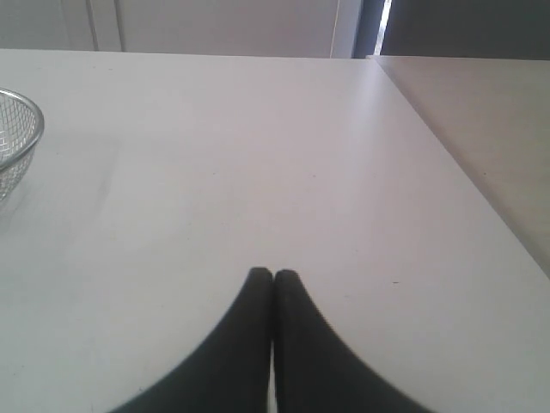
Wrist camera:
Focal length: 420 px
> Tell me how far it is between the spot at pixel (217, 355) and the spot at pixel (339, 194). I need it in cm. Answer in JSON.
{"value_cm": 34.9}
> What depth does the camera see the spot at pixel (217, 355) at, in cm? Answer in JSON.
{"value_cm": 7.4}
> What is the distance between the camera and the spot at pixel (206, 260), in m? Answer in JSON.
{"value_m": 0.340}
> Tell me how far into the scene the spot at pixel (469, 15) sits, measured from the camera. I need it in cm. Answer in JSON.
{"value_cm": 82.8}
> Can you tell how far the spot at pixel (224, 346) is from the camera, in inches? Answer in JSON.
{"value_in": 3.0}
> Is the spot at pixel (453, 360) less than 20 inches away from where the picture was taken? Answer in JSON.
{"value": true}
